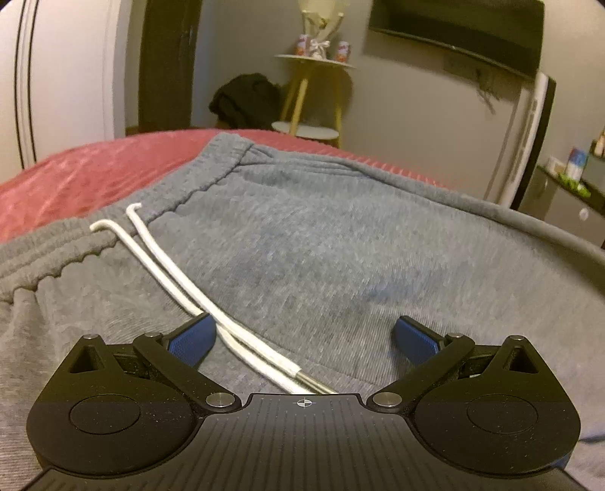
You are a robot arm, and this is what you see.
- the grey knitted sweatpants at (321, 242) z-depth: 7.6 inches
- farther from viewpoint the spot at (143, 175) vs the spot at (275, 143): The spot at (275, 143)
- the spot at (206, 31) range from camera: 59.4 inches
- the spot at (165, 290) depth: 5.5 inches
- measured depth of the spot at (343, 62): 46.5 inches
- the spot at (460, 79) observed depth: 46.3 inches
